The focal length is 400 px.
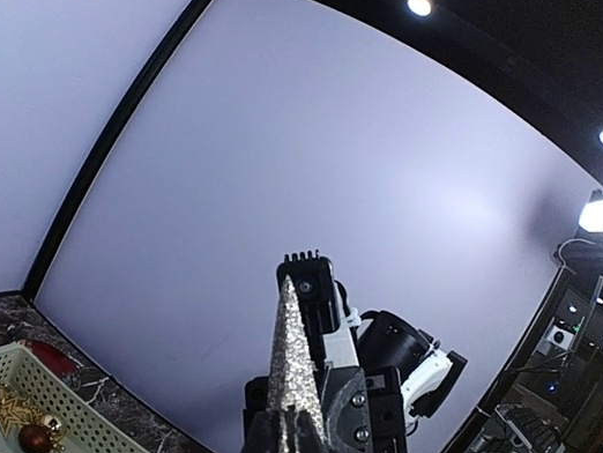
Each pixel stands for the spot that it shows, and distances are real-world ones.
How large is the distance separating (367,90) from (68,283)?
811 millimetres

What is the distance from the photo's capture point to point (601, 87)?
1.824 meters

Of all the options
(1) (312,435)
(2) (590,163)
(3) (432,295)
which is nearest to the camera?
(1) (312,435)

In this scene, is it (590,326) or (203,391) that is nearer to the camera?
(590,326)

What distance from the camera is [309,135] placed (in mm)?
790

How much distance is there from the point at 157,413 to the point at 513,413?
76.1 centimetres

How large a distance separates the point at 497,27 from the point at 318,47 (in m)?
1.889

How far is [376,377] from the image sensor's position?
24.2cm

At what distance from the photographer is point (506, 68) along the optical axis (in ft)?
6.963

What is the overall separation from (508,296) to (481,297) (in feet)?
0.207

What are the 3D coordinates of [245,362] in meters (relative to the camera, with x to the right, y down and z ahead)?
(-0.112, 0.279, 0.778)

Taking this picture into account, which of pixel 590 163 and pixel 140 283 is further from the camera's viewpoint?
pixel 590 163

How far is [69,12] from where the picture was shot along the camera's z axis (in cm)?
52.8

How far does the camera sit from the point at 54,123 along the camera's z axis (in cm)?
65.1

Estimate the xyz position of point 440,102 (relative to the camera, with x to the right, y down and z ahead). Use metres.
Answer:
(0.293, -0.255, 0.765)

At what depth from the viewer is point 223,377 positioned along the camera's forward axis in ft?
2.559

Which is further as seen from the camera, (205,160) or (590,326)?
(205,160)

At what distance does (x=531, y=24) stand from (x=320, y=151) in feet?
6.457

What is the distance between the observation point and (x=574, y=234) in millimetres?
716

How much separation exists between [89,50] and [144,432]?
73.7 cm

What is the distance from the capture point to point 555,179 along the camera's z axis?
28.72 inches

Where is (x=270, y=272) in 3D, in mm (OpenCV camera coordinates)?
(-60, 90, 781)

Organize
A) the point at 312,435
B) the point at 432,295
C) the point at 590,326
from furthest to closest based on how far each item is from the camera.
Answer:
the point at 432,295 > the point at 590,326 > the point at 312,435
